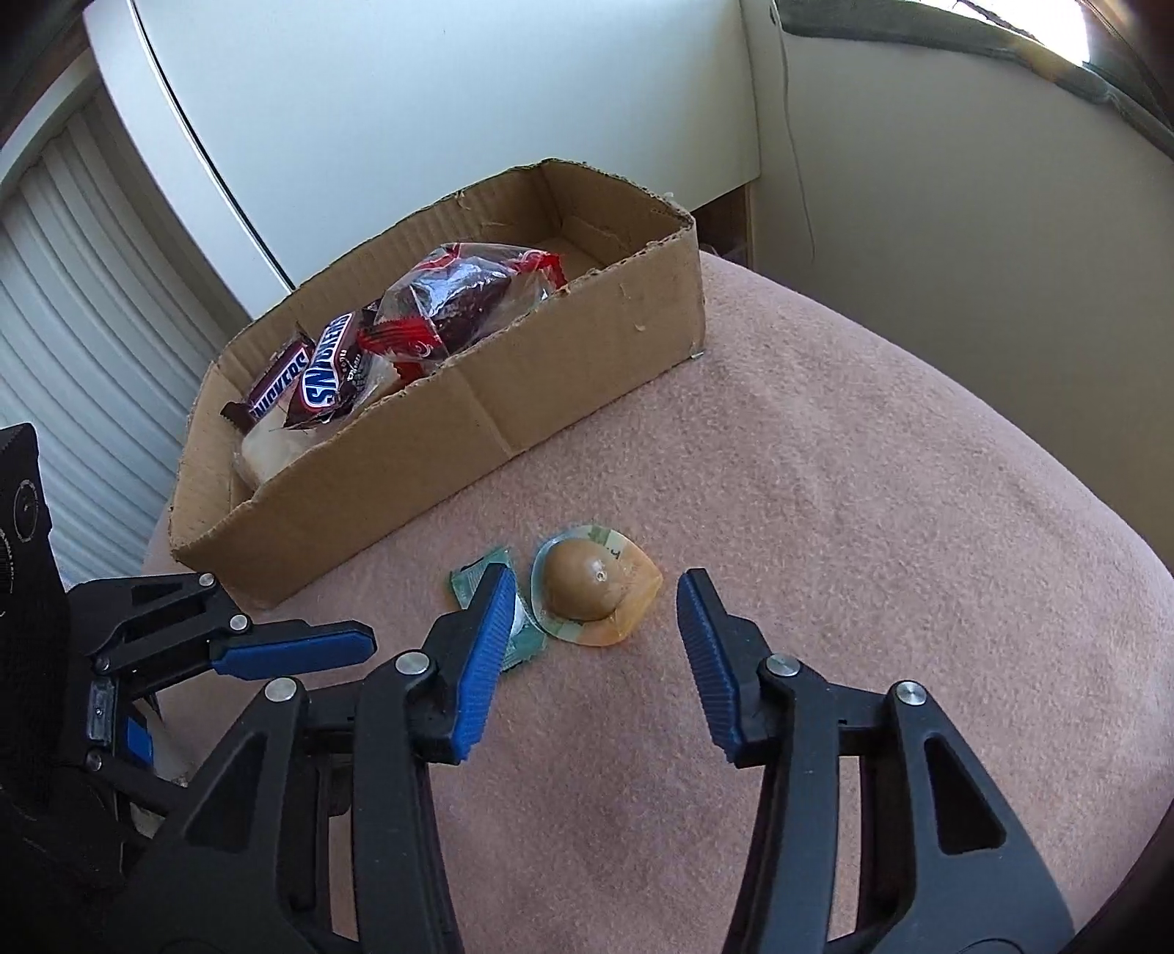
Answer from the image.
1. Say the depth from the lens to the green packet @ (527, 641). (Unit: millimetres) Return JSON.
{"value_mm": 139}
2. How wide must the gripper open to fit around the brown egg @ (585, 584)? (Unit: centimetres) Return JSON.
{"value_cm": 2.7}
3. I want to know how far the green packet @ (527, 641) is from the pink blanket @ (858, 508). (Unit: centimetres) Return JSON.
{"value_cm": 12.2}
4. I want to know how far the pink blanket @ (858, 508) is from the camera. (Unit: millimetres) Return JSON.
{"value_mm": 139}
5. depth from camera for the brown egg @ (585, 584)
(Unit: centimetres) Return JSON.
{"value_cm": 13.7}
